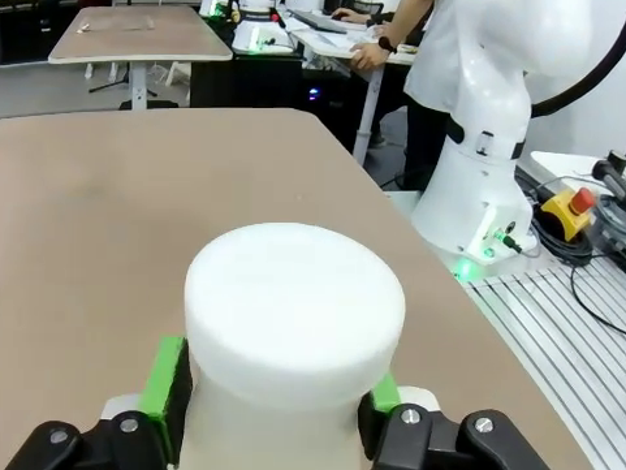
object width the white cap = 2.1in
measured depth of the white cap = 4.3in
